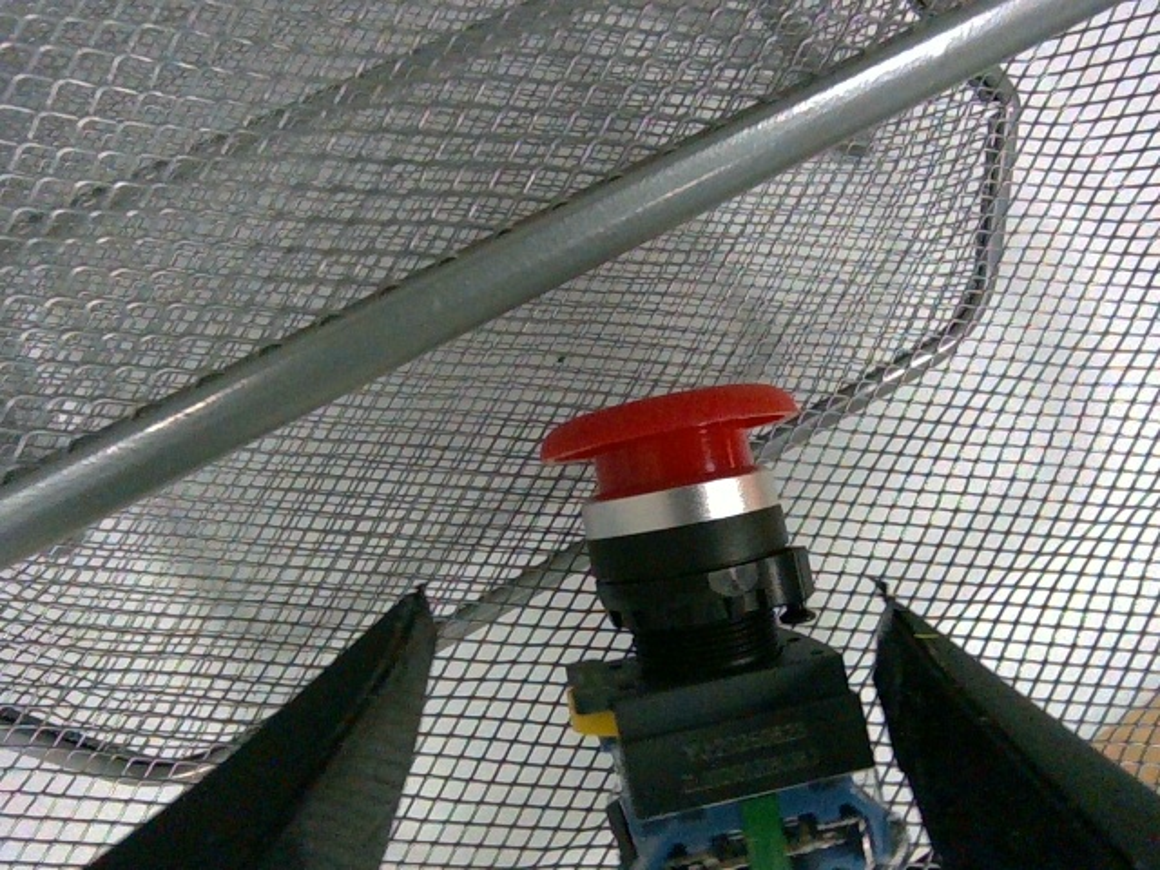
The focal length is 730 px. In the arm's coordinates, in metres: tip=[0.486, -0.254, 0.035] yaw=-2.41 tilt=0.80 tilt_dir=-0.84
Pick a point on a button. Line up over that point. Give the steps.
Button: pixel (680, 437)
Where the gripper would land: (643, 597)
Error right in the image ≈ 0.005 m
Error up in the image ≈ 0.021 m
Image right, in the arm's axes = (cos(yaw), sin(yaw)) = (cos(-2.41), sin(-2.41)) = (-0.744, -0.668)
Image up, in the arm's axes = (-sin(yaw), cos(yaw)) = (0.668, -0.744)
Move = error right × image right + error up × image up = 0.005 × (-0.744, -0.668) + 0.021 × (0.668, -0.744) = (0.010, -0.019) m
Goal = tip + move = (0.486, -0.254) + (0.010, -0.019) = (0.496, -0.273) m
Length of the move = √(0.010² + (-0.019)²) = 0.021 m
Lined up to begin with (within 0.02 m)? 0.021 ≥ 0.02, so no
